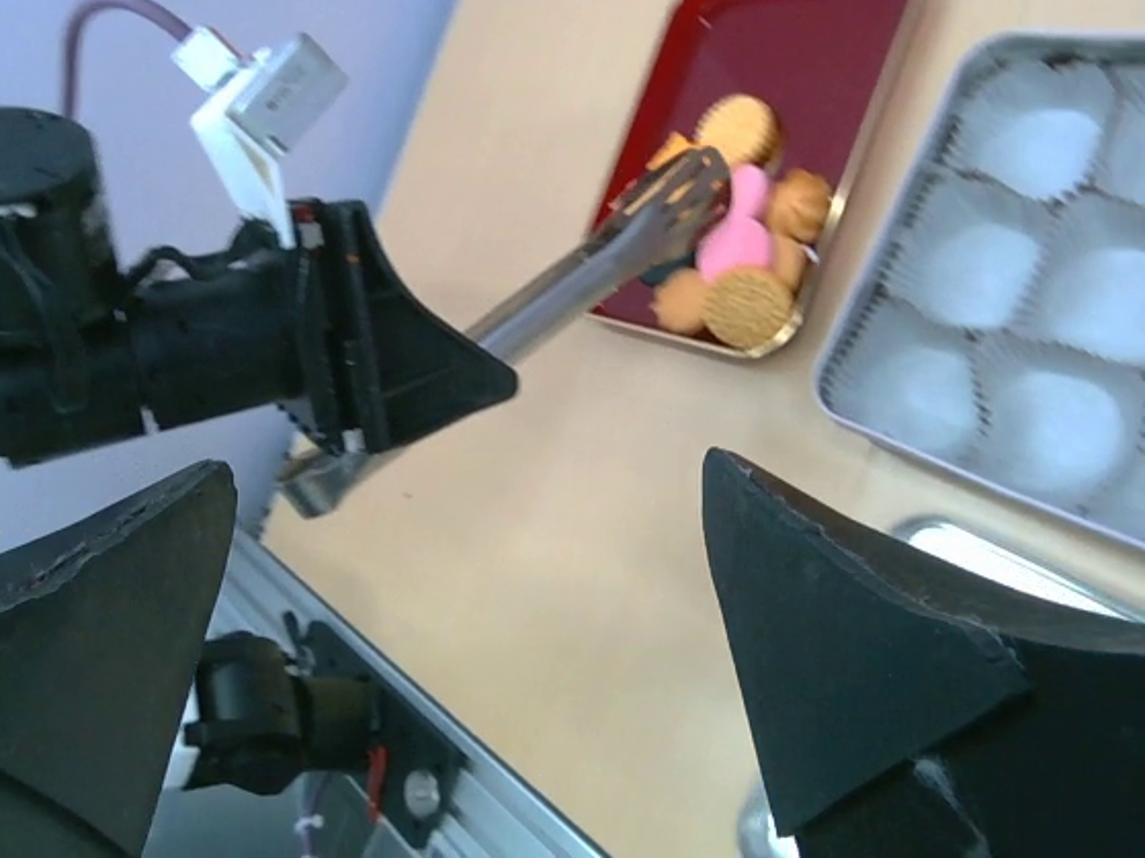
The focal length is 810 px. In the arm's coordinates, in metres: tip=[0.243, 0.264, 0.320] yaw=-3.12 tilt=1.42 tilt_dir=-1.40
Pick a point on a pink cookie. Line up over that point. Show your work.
Pink cookie: at (738, 242)
Going straight down, the gripper lands at: (982, 644)
Offset right in the picture ≈ -0.054 m
Offset up in the picture ≈ 0.212 m
Picture right, in the arm's axes = (cos(yaw), sin(yaw)) = (cos(-3.12), sin(-3.12)) = (-1.000, -0.022)
Picture up, in the arm's axes = (-sin(yaw), cos(yaw)) = (0.022, -1.000)
Move = offset right × picture right + offset up × picture up = -0.054 × (-1.000, -0.022) + 0.212 × (0.022, -1.000) = (0.059, -0.211) m
Target = tip + move = (0.243, 0.264) + (0.059, -0.211) = (0.302, 0.053) m
Distance to move = √(0.059² + (-0.211)²) = 0.219 m
Lined up before the move (within 0.02 m)? 0.219 ≥ 0.02, so no
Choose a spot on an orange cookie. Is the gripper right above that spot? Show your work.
Orange cookie: at (679, 299)
Going straight down, the gripper lands at: (982, 644)
Offset right in the picture ≈ -0.101 m
Offset up in the picture ≈ 0.200 m
Picture right, in the arm's axes = (cos(yaw), sin(yaw)) = (cos(-3.12), sin(-3.12)) = (-1.000, -0.022)
Picture up, in the arm's axes = (-sin(yaw), cos(yaw)) = (0.022, -1.000)
Move = offset right × picture right + offset up × picture up = -0.101 × (-1.000, -0.022) + 0.200 × (0.022, -1.000) = (0.105, -0.198) m
Target = tip + move = (0.243, 0.264) + (0.105, -0.198) = (0.348, 0.066) m
Distance to move = √(0.105² + (-0.198)²) = 0.224 m
Lined up (within 0.02 m)? 0.224 ≥ 0.02, so no
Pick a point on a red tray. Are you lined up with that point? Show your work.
Red tray: at (806, 33)
Going straight down, the gripper lands at: (982, 644)
Offset right in the picture ≈ 0.001 m
Offset up in the picture ≈ 0.347 m
Picture right, in the arm's axes = (cos(yaw), sin(yaw)) = (cos(-3.12), sin(-3.12)) = (-1.000, -0.022)
Picture up, in the arm's axes = (-sin(yaw), cos(yaw)) = (0.022, -1.000)
Move = offset right × picture right + offset up × picture up = 0.001 × (-1.000, -0.022) + 0.347 × (0.022, -1.000) = (0.007, -0.347) m
Target = tip + move = (0.243, 0.264) + (0.007, -0.347) = (0.250, -0.083) m
Distance to move = √(0.007² + (-0.347)²) = 0.347 m
Lined up (within 0.02 m)? 0.347 ≥ 0.02, so no
